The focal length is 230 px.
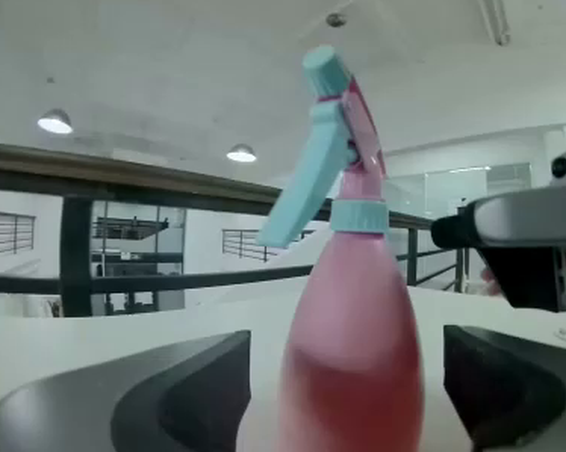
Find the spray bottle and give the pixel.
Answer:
(350, 365)

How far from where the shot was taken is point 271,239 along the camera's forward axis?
0.255 ft

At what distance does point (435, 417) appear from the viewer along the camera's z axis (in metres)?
0.130

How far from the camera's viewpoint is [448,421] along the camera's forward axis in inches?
4.80

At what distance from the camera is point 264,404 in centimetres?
18.3
